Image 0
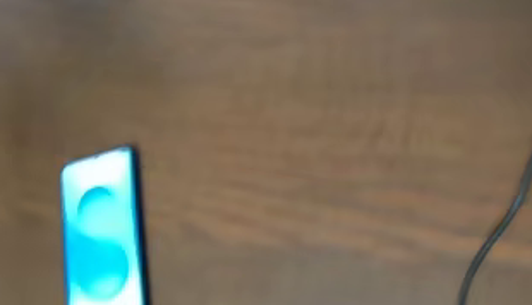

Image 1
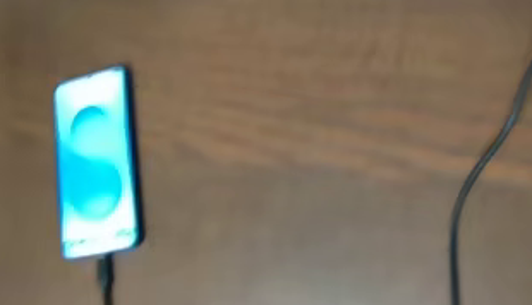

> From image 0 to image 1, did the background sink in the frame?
no
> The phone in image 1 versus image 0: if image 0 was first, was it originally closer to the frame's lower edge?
yes
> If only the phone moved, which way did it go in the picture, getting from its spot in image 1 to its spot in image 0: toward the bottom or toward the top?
toward the bottom
